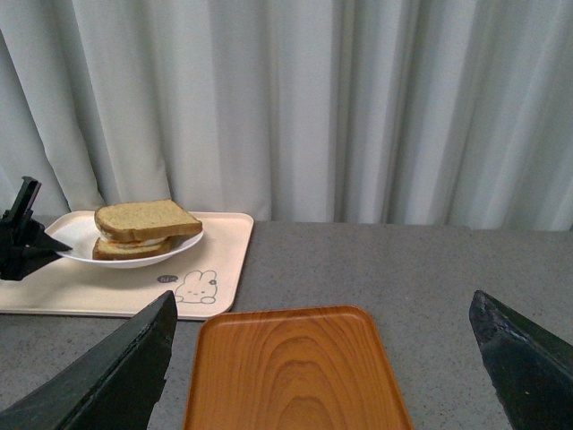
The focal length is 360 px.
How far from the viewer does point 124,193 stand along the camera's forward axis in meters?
0.671

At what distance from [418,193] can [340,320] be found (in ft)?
1.060

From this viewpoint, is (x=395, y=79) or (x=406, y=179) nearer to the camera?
(x=395, y=79)

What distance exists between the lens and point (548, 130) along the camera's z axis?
59.8 centimetres

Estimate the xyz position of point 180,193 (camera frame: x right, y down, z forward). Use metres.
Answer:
(-0.205, -0.049, 0.687)

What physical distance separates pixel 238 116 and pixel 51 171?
37.2cm

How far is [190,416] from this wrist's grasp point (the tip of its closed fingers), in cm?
32.4

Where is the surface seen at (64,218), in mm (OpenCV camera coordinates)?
(-428, -3, 682)

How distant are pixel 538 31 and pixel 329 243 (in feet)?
1.464

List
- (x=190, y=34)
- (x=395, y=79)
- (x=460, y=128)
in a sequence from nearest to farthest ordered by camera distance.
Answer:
(x=190, y=34) → (x=395, y=79) → (x=460, y=128)

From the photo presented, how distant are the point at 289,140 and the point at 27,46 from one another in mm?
422

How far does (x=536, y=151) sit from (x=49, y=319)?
2.656 feet

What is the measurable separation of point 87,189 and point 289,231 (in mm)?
393

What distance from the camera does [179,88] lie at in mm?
573

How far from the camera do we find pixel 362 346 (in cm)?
42.9

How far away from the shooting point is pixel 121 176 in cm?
64.9

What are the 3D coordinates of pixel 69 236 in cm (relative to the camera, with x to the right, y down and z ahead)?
(-37.6, 2.8, 61.1)

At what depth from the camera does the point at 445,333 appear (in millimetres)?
450

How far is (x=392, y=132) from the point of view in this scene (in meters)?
0.612

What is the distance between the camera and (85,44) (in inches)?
20.77

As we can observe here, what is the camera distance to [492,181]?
638 mm

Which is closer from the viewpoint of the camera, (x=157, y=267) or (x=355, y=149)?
(x=157, y=267)

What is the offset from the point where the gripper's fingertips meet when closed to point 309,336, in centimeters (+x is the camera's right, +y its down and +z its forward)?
(2.0, 12.3, 34.2)

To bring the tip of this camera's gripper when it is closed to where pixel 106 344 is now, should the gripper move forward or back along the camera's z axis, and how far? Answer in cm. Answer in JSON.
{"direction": "back", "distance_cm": 2.4}

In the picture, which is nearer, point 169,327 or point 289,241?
point 169,327

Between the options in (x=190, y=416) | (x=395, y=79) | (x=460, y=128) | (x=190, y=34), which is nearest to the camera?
(x=190, y=416)

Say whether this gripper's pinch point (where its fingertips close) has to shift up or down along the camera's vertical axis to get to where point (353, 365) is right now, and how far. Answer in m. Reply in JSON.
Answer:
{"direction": "down", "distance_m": 0.144}
